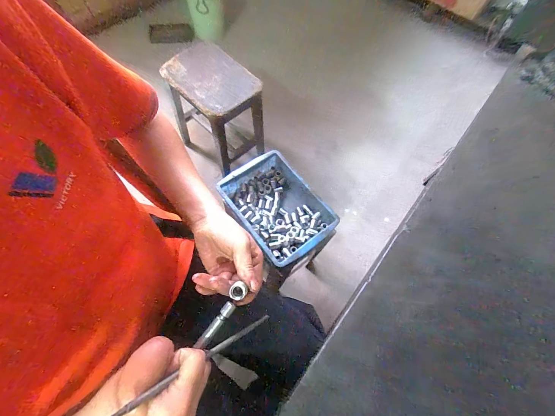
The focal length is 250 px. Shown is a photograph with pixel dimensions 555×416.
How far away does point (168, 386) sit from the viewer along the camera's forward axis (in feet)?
0.702

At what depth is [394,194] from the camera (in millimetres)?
1109

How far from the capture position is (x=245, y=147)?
1057 millimetres

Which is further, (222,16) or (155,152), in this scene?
(222,16)

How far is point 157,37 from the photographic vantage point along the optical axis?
4.347 feet

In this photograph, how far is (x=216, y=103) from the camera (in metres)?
0.756

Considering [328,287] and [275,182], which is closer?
[275,182]

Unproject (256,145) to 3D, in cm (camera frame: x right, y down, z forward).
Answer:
(-8.5, -25.7, 104.2)

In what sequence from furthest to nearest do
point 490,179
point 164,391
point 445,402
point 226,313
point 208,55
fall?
point 208,55
point 490,179
point 445,402
point 226,313
point 164,391

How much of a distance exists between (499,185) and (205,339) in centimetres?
54.6

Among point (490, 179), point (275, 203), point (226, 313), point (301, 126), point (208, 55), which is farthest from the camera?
point (301, 126)

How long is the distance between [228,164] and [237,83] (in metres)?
0.272

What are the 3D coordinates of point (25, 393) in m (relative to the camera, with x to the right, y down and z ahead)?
(-0.207, 0.153, 0.208)

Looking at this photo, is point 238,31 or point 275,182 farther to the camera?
point 238,31

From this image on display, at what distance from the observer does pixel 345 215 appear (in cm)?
107.9

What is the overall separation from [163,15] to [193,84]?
1.074 meters

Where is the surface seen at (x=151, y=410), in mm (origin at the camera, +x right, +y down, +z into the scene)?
(-101, 162, 201)

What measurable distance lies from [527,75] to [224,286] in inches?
32.74

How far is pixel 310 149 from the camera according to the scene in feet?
4.136

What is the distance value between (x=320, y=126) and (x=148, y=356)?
3.920 feet

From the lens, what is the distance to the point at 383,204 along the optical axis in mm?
1093

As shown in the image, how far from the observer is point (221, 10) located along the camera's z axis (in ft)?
4.178

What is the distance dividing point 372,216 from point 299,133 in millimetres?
563
